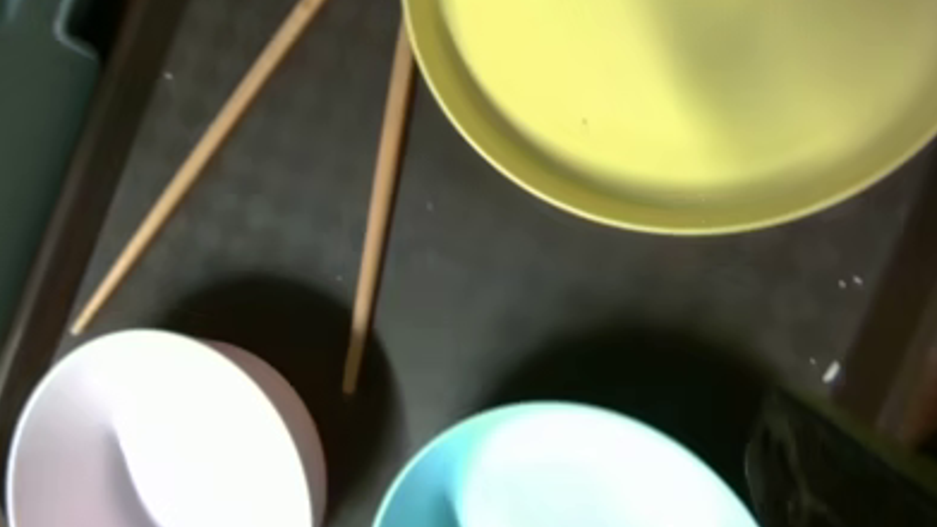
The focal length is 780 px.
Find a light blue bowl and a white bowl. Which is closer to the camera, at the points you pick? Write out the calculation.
Light blue bowl: pixel (554, 501), depth ≈ 26.4 cm
White bowl: pixel (166, 451), depth ≈ 30.7 cm
Depths: 26.4 < 30.7
Closer: light blue bowl
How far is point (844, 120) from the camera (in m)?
0.245
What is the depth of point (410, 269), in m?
0.288
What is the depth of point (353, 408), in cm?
29.1
